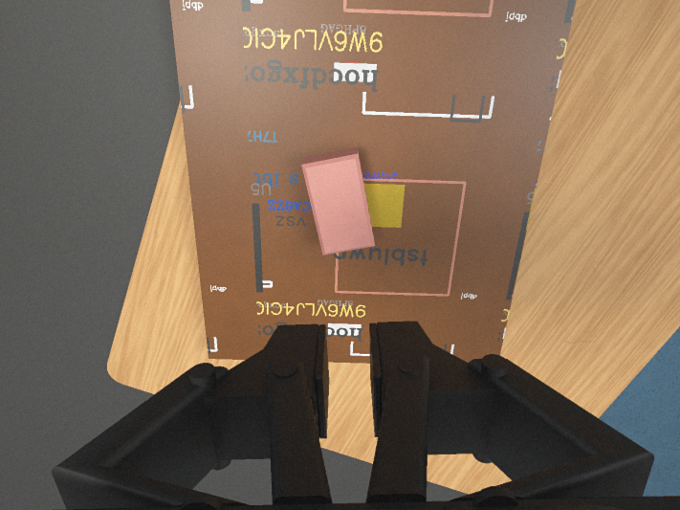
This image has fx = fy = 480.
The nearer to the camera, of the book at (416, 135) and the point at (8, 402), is the book at (416, 135).
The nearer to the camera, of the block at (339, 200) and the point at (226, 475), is the block at (339, 200).
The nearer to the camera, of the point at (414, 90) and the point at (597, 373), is the point at (414, 90).
